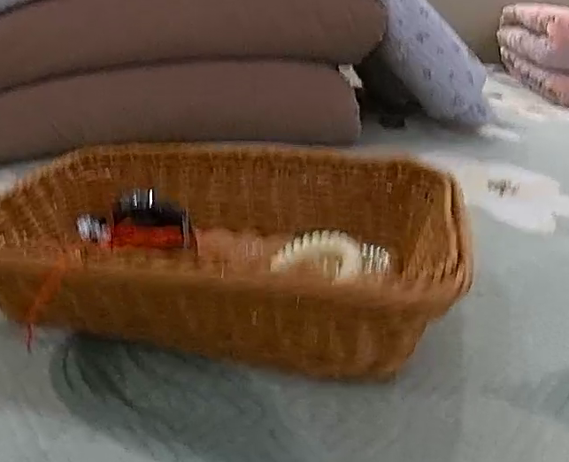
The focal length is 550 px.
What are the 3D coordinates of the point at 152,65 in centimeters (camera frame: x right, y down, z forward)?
(-14.9, -21.0, 64.1)

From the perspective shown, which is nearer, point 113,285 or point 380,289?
point 380,289

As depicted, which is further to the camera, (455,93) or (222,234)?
(455,93)

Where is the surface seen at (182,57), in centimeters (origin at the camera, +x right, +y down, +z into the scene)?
(-11.1, -21.6, 63.8)

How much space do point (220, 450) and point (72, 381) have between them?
90 millimetres

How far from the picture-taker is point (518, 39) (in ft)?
4.204

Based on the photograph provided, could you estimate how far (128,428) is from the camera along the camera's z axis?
0.216 metres

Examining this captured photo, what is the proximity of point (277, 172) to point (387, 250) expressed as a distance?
0.297 ft

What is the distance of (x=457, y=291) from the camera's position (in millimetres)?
205

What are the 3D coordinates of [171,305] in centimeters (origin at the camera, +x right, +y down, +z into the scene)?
(-5.1, 3.3, 23.8)

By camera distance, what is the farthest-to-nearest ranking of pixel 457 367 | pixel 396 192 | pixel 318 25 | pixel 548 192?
pixel 318 25, pixel 548 192, pixel 396 192, pixel 457 367

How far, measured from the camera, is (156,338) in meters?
0.262

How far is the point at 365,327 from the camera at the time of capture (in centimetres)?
21.9

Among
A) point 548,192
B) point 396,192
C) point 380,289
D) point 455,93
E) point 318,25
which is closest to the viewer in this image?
point 380,289

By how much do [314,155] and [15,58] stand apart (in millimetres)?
461

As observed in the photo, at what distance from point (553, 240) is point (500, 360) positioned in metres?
0.190

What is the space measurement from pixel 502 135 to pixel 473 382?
579mm

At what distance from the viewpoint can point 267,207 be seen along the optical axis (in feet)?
1.253

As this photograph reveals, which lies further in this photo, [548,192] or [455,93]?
[455,93]

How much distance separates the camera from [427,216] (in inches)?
12.86

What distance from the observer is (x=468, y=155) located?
2.040 feet

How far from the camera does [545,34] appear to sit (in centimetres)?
109.6

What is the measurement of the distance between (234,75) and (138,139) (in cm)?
14.3
